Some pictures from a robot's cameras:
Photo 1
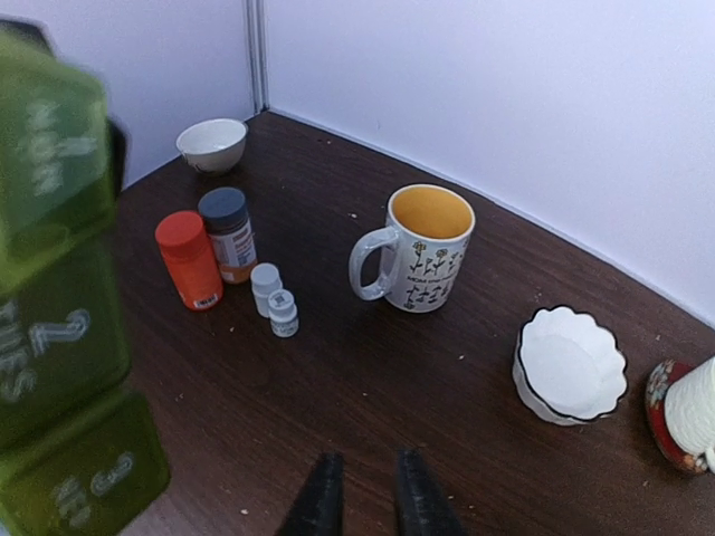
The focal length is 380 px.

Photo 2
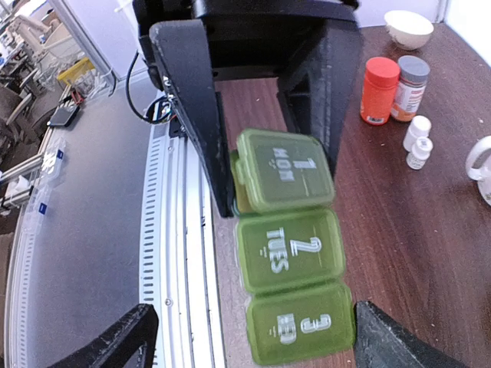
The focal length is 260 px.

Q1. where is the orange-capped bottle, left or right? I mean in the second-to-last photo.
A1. left

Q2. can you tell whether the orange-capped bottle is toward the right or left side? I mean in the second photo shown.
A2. right

